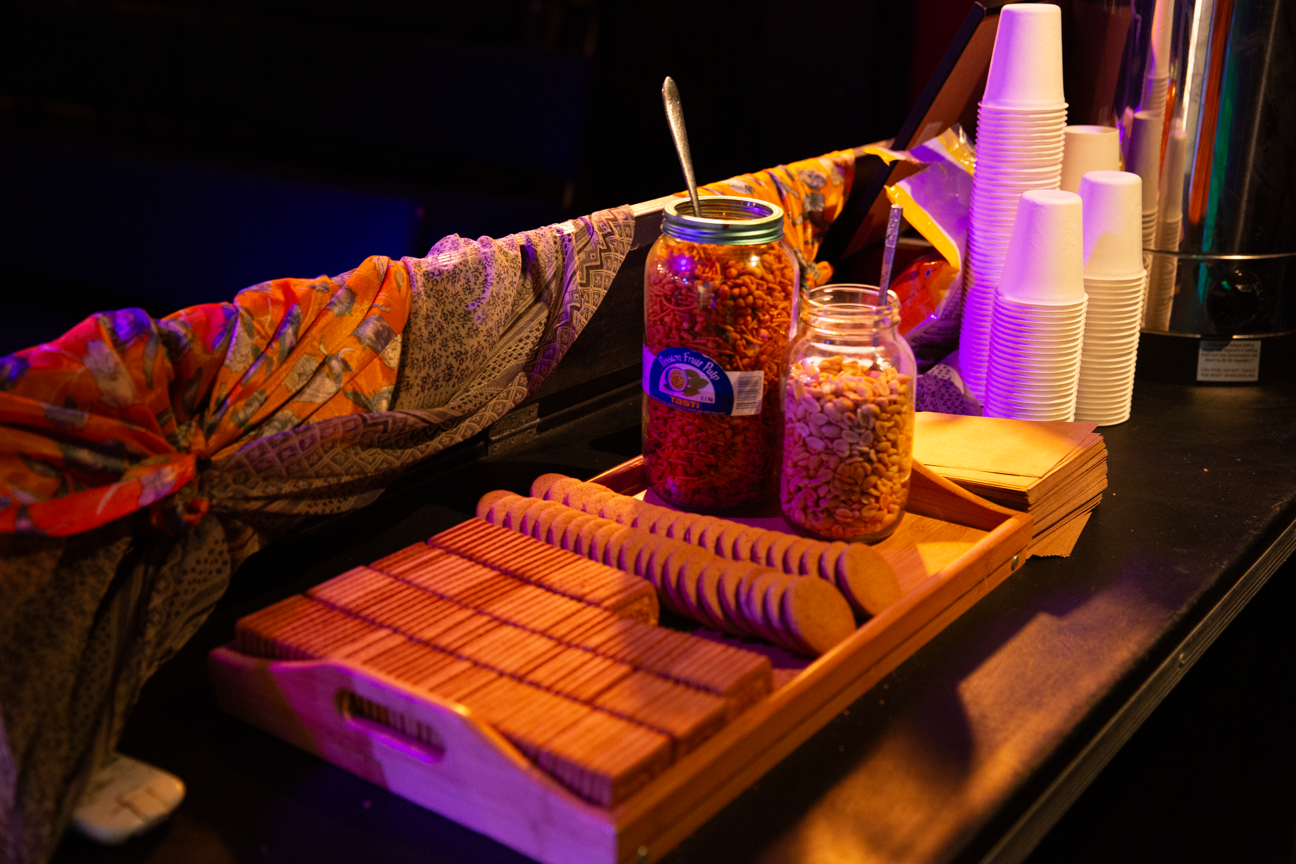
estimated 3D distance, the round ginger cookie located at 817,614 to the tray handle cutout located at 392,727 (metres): 0.31
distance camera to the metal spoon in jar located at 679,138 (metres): 1.47
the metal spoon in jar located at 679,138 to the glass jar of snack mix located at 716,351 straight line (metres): 0.17
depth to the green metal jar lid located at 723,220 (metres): 1.45
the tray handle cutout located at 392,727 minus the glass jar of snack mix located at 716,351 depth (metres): -0.23
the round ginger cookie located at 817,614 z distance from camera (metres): 1.32
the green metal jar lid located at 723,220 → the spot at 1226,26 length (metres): 0.64
